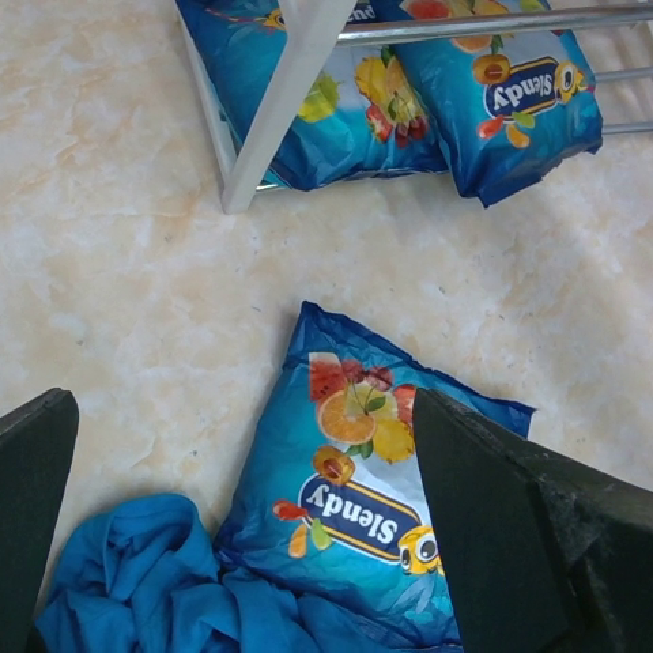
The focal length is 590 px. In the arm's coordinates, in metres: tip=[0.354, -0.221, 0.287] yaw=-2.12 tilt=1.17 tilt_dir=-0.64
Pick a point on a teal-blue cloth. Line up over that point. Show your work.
Teal-blue cloth: at (143, 595)
Going straight down, the gripper lands at: (167, 465)
Offset right in the image ≈ -0.014 m
Offset up in the image ≈ -0.077 m
Image right, in the arm's axes = (cos(yaw), sin(yaw)) = (cos(-2.12), sin(-2.12)) = (-0.522, -0.853)
Image up, in the arm's axes = (-sin(yaw), cos(yaw)) = (0.853, -0.522)
Move = offset right · image right + offset up · image up = -0.014 · (-0.522, -0.853) + (-0.077) · (0.853, -0.522) = (-0.058, 0.052) m
Target = tip + move = (0.354, -0.221) + (-0.058, 0.052) = (0.296, -0.169) m
Distance to move = √((-0.058)² + 0.052²) = 0.078 m
Lined up before moving (within 0.02 m)? 0.078 ≥ 0.02, so no
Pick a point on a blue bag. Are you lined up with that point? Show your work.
Blue bag: at (355, 136)
Going straight down, the gripper lands at: (167, 465)
Offset right in the image ≈ 0.118 m
Offset up in the image ≈ 0.221 m
Image right, in the arm's axes = (cos(yaw), sin(yaw)) = (cos(-2.12), sin(-2.12)) = (-0.522, -0.853)
Image up, in the arm's axes = (-sin(yaw), cos(yaw)) = (0.853, -0.522)
Move = offset right · image right + offset up · image up = 0.118 · (-0.522, -0.853) + 0.221 · (0.853, -0.522) = (0.127, -0.216) m
Target = tip + move = (0.354, -0.221) + (0.127, -0.216) = (0.481, -0.437) m
Distance to move = √(0.127² + (-0.216)²) = 0.251 m
Lined up (within 0.02 m)? 0.251 ≥ 0.02, so no
